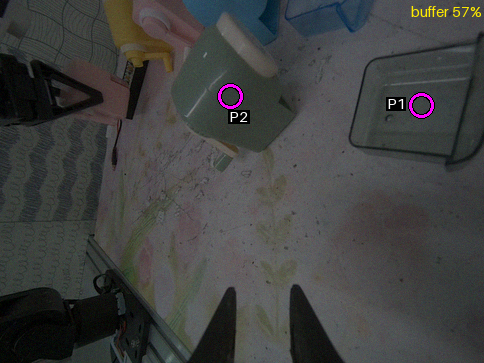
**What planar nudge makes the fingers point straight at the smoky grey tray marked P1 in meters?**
0.098 right, 0.070 up

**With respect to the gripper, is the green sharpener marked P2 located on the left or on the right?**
left

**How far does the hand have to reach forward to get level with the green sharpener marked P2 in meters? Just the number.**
0.082

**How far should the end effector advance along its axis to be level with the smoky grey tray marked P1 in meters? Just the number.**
0.070

